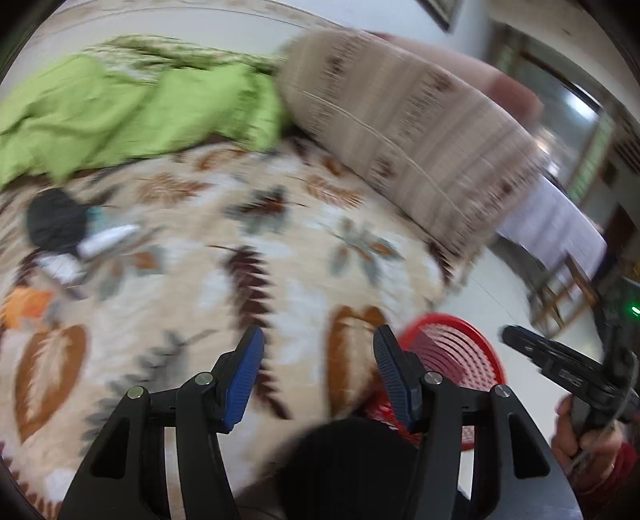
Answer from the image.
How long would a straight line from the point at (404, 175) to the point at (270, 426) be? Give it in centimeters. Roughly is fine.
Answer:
~52 centimeters
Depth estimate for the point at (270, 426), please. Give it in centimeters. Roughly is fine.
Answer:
About 19 centimeters from the camera.
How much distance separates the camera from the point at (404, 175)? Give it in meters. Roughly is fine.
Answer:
It's roughly 0.50 meters from the lens.
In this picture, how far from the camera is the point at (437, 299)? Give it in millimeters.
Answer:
Its depth is about 396 millimeters.
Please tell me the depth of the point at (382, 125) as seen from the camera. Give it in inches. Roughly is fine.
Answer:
Close to 19 inches.
